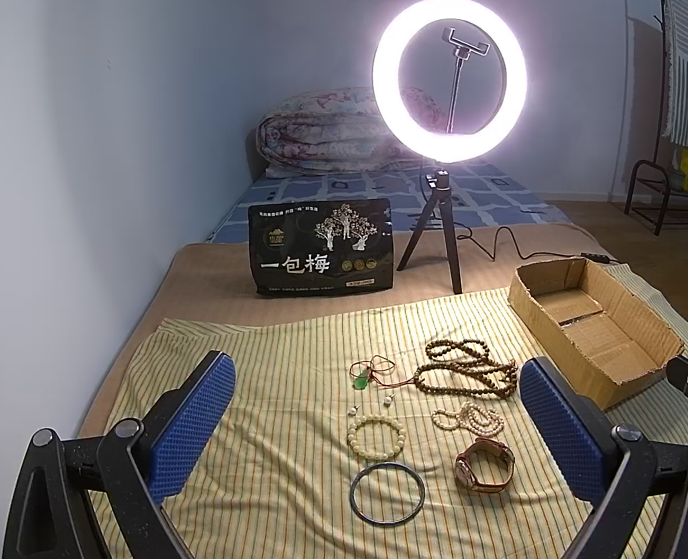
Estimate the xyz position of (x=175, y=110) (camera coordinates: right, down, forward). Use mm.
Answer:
(-393, -373, 653)

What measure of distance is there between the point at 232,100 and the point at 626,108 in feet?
7.447

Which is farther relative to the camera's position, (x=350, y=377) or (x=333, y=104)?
(x=333, y=104)

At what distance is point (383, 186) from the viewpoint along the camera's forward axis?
3.653 ft

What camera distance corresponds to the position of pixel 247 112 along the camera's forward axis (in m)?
1.178

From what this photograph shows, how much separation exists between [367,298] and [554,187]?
1.840 metres

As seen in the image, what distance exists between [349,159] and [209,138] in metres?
0.565

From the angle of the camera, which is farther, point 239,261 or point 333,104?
point 333,104

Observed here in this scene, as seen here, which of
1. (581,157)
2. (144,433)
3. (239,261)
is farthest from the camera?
(581,157)

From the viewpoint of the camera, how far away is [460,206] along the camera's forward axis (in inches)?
36.77

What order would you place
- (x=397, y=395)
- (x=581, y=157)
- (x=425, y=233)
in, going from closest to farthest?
(x=397, y=395) → (x=425, y=233) → (x=581, y=157)

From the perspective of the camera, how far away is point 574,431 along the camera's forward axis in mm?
68

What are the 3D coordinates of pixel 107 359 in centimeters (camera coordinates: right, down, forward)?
(-37.0, 12.9, 43.7)

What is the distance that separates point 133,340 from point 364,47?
5.056 ft

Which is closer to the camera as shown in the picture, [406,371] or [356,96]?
[406,371]

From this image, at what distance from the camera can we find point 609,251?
1.273 meters

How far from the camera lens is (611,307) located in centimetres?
43.3

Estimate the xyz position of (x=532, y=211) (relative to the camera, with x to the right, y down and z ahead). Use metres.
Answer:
(0.536, -0.189, 0.871)

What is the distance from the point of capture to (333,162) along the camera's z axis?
1256 millimetres

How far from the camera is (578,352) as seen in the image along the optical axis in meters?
0.327

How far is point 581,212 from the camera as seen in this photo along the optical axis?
1659mm

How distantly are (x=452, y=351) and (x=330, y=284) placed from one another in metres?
0.225

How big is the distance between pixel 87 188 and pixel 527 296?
2.138 feet
